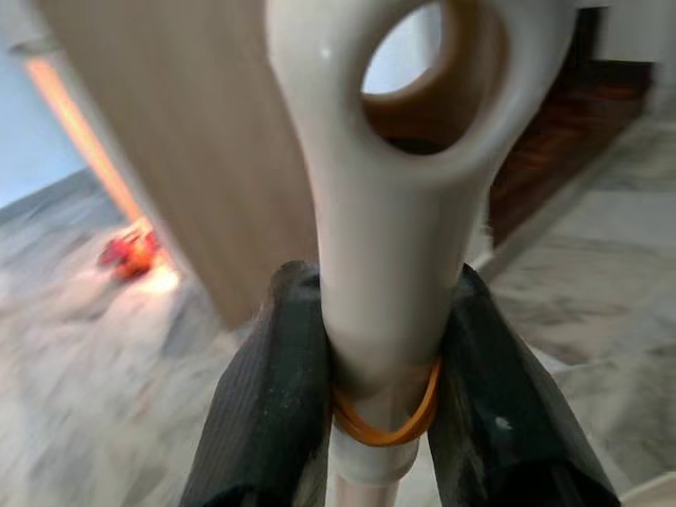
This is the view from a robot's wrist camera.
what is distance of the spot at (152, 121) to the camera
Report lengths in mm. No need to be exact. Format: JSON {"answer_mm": 886}
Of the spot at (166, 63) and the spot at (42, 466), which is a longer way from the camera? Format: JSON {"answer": "spot at (42, 466)"}
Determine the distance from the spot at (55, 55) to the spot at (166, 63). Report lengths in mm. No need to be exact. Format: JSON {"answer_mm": 195}
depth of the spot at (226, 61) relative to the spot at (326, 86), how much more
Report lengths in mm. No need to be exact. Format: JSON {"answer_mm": 857}
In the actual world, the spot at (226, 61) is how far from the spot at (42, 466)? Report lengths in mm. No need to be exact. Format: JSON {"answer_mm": 1037}
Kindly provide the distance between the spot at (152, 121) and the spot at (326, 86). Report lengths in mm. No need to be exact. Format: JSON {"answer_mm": 939}
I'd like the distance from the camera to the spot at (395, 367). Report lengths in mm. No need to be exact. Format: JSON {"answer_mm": 68}
